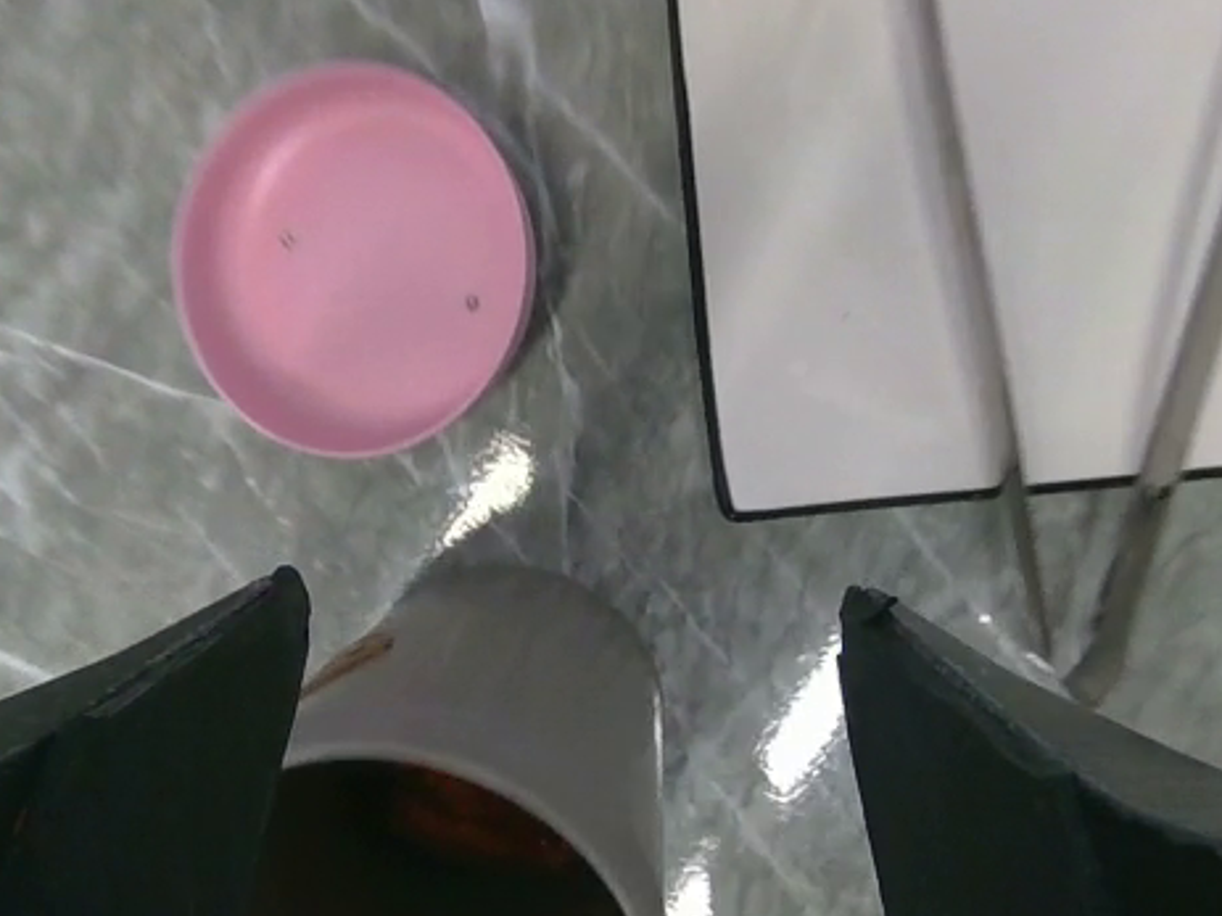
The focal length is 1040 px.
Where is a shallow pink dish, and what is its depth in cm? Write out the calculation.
Position in the image: (354, 236)
Edges: (220, 392), (481, 130)
Size in pixels = √((481 - 220)² + (392 - 130)²) = 370 px
Physical size ≈ 11.1 cm
Depth = focal length × physical size / size in pixels = 1040 × 11.1 / 370 = 31.2 cm
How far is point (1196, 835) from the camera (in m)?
0.07
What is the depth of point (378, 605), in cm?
34.1
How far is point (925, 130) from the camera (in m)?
0.30
